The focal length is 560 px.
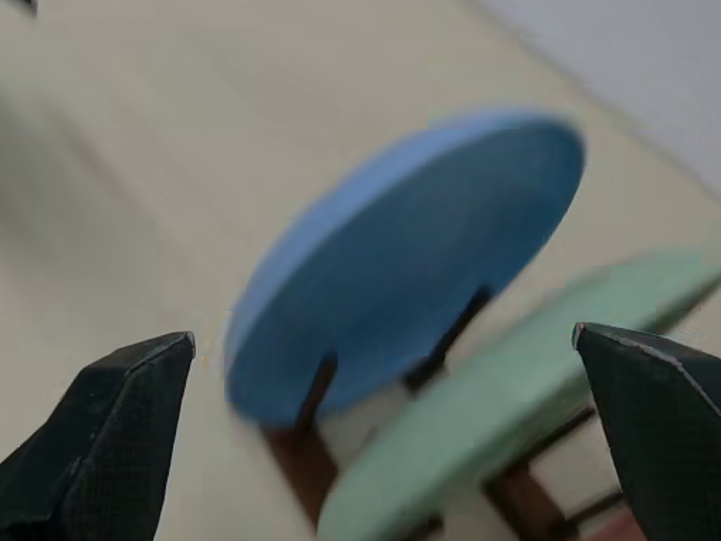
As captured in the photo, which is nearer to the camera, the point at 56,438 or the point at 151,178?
the point at 56,438

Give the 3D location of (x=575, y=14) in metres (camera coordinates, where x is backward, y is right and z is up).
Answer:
(-0.576, 0.215, 0.256)

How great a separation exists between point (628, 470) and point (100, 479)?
0.255 feet

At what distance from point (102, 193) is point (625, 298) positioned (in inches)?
12.77

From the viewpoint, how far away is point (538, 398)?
5.49 inches

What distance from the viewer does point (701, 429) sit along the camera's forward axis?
0.072 meters

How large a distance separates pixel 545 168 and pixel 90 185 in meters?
0.289

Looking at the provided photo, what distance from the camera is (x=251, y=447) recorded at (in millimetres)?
283

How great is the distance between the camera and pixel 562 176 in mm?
239

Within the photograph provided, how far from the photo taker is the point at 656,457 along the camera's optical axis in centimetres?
8.1

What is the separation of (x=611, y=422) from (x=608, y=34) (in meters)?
0.566

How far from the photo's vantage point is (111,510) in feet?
0.215

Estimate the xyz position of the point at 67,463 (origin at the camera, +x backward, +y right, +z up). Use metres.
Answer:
(-0.059, -0.032, -0.021)

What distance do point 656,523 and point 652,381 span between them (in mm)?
20

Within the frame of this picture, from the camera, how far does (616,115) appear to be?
577mm

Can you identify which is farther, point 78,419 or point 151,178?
point 151,178

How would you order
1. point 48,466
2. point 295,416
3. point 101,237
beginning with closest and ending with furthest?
1. point 48,466
2. point 295,416
3. point 101,237

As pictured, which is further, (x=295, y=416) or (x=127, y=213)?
(x=127, y=213)

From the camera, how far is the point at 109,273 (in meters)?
0.327

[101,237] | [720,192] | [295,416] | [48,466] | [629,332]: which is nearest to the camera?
[48,466]

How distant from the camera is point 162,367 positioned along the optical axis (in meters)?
0.086

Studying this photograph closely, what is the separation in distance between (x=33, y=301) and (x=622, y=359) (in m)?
0.309

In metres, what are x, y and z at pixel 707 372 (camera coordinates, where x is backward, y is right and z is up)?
(-0.076, 0.046, -0.014)
